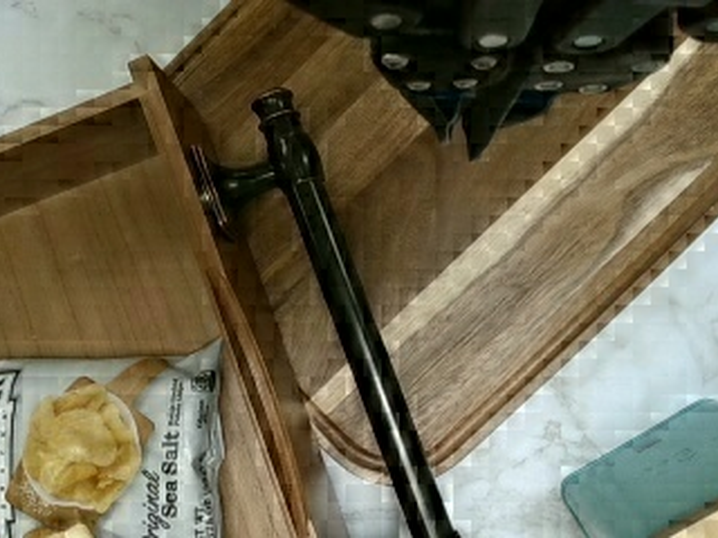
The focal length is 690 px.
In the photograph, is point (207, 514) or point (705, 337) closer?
point (207, 514)

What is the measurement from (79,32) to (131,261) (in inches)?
6.56

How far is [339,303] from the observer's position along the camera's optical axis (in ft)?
1.211

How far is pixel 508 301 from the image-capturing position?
0.431m

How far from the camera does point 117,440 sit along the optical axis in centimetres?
37.6

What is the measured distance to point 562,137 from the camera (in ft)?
1.425

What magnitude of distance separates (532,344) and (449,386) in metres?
0.057

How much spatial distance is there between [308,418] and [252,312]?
0.314 ft

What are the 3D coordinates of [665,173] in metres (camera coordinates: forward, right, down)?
(0.430, 0.186, -0.058)

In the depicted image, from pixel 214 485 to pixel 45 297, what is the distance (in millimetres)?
161

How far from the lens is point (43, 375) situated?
0.395 m

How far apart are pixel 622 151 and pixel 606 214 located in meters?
0.040

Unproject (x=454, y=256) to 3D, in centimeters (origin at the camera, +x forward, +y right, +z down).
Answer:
(43.5, 5.9, -0.8)

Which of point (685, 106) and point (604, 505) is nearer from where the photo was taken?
point (604, 505)

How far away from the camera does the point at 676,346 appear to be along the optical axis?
1.434ft

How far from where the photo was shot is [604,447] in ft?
1.424

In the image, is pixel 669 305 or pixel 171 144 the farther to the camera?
pixel 669 305

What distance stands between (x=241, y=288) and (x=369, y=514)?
6.90 inches

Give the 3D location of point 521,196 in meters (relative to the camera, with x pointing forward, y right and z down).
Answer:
(0.434, 0.101, -0.045)

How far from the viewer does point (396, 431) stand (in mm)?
360

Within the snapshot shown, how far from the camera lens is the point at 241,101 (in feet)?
1.478
